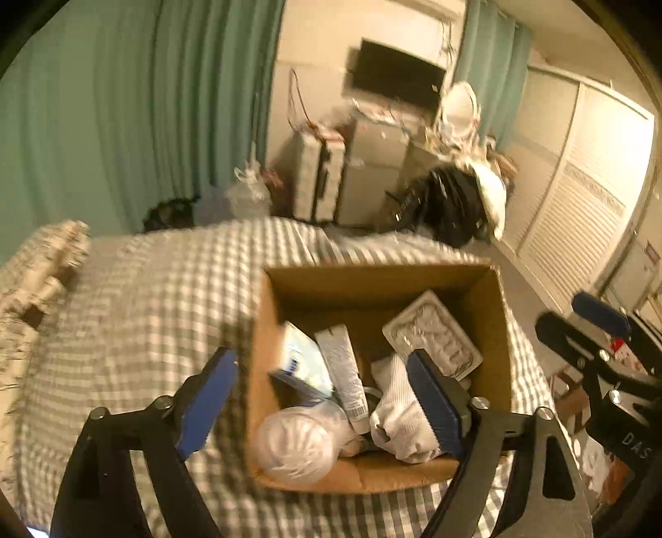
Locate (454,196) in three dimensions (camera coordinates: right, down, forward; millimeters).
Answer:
(566, -367, 928)

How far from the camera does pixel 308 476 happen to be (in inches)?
5.92

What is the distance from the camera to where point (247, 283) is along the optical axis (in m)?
0.295

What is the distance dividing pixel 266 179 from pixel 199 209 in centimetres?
47.5

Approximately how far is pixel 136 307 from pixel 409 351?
29.7 centimetres

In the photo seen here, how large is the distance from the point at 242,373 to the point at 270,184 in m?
1.536

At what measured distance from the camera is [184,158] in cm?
156.6

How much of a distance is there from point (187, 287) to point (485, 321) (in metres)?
0.311

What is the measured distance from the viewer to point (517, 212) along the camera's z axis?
174.4cm

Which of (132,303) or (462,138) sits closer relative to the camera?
(132,303)

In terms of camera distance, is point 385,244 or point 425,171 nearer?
point 385,244

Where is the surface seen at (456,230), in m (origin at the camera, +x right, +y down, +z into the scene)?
(0.602, -0.234, 1.002)

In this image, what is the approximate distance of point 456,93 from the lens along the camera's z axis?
138.1 cm

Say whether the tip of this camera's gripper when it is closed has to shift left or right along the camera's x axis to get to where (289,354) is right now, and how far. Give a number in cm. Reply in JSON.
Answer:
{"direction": "left", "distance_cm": 2.6}

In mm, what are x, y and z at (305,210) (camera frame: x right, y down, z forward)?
(-100, -476, 1635)

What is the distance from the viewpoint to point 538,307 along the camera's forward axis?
148.8cm

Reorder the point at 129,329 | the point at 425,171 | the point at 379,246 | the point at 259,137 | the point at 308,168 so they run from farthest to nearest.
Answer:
the point at 259,137
the point at 308,168
the point at 425,171
the point at 379,246
the point at 129,329

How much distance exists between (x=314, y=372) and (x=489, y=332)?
0.169 metres

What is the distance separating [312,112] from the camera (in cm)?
150.7

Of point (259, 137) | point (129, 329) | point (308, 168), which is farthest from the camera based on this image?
point (259, 137)

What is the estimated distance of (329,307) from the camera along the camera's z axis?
0.930 ft

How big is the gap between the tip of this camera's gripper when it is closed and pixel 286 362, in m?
0.084

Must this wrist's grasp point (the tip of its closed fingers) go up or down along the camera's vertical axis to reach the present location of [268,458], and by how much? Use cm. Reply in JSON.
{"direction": "down", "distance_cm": 9.8}

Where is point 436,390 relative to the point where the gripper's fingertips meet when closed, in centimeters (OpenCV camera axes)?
(4.2, 0.4, -5.2)

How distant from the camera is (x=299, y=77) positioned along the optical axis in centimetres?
132.2

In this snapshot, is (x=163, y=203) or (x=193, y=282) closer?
(x=193, y=282)

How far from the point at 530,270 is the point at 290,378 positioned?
2.387 meters
